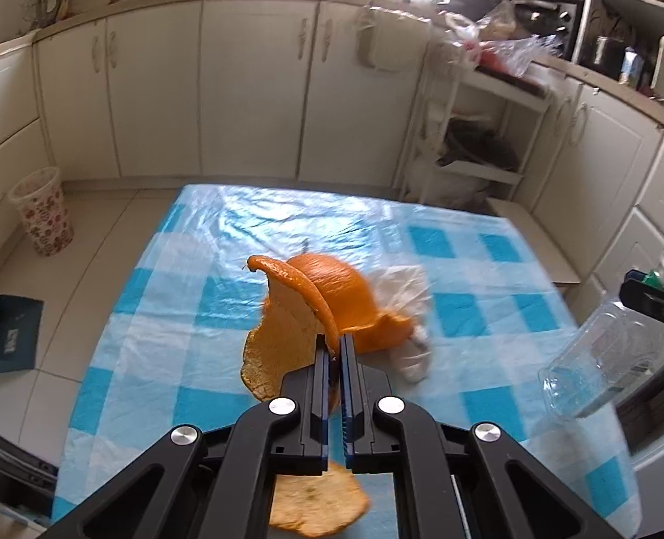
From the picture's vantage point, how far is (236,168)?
3.535ft

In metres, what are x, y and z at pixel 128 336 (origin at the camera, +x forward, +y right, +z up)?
(0.214, -0.165, -0.055)

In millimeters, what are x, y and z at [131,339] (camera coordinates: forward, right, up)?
(213, -162, -57)

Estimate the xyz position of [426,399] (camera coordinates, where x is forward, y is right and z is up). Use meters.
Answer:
(0.221, 0.073, -0.101)

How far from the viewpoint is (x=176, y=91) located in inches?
33.10

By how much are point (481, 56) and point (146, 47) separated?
3.468 feet

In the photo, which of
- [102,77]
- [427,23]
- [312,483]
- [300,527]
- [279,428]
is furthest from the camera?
[102,77]

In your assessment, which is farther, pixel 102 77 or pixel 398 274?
pixel 102 77

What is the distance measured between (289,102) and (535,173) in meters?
0.84

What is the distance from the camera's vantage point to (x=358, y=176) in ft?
3.72

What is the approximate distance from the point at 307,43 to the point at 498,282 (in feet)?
2.90

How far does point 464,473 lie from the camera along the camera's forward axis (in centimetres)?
6.2

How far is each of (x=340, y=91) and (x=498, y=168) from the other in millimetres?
569

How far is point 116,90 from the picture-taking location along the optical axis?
780mm

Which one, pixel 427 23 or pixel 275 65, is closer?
pixel 427 23

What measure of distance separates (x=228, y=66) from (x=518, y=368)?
1.06 m

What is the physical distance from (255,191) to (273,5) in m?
0.76

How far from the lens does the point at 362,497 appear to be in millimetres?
141

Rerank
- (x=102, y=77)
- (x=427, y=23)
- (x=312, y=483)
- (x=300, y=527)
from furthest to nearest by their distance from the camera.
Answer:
(x=102, y=77)
(x=427, y=23)
(x=312, y=483)
(x=300, y=527)

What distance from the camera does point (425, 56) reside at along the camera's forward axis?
81.5 centimetres

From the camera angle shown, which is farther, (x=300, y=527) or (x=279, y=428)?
(x=300, y=527)

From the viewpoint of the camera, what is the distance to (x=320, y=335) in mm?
118

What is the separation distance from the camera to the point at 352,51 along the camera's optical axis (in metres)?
0.81
